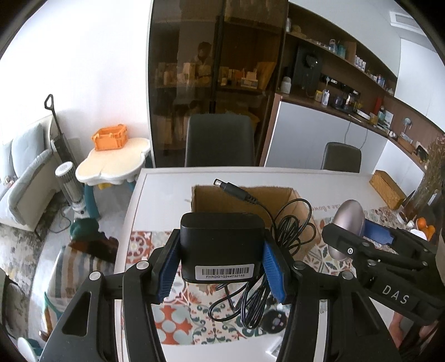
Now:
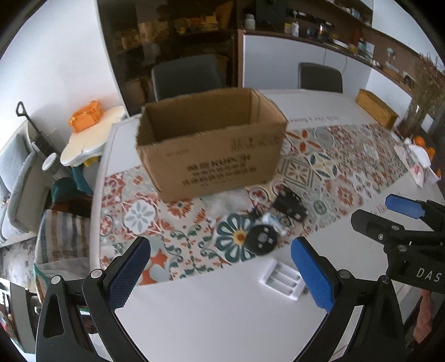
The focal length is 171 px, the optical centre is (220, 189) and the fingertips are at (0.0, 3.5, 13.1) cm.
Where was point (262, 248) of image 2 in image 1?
[274, 329]
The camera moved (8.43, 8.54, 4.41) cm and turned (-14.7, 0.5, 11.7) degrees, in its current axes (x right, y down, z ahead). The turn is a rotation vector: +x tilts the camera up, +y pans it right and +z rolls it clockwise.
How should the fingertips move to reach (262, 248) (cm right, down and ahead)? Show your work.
In image 1: (274, 329)
Lens distortion: too large to triangulate
Depth by eye ~ 25.8 cm
Right of the camera ~ 6.7 cm
Down from the camera ~ 9.5 cm
From the fingertips = (right, down, depth) - fingertips = (6.7, 9.5, 25.8) - (0.0, 3.5, 13.1) = (6.7, 6.0, 12.7) cm
Between the fingers? no
